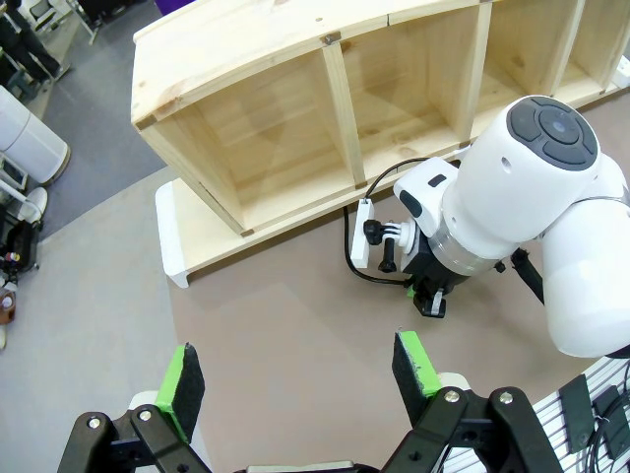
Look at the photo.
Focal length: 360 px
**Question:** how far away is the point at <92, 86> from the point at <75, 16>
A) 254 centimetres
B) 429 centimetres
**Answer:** A

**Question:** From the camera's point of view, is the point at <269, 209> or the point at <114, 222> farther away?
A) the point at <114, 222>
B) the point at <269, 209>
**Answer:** A

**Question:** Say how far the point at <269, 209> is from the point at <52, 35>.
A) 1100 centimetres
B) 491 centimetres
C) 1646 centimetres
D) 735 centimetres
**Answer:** B

